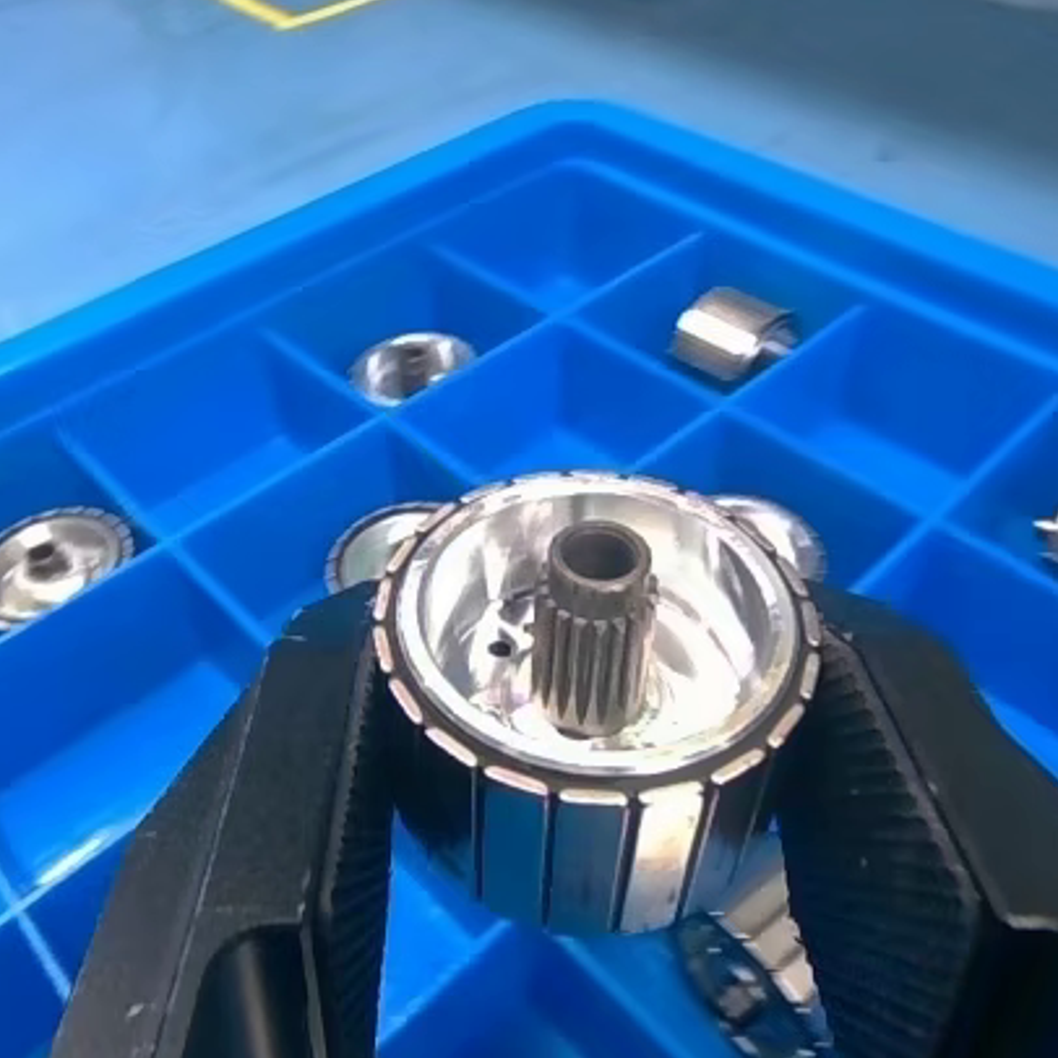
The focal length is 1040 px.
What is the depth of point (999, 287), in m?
0.214
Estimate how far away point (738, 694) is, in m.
0.080
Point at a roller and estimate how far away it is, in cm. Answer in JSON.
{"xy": [598, 699], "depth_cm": 7.9}
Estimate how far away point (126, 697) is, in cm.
20.3
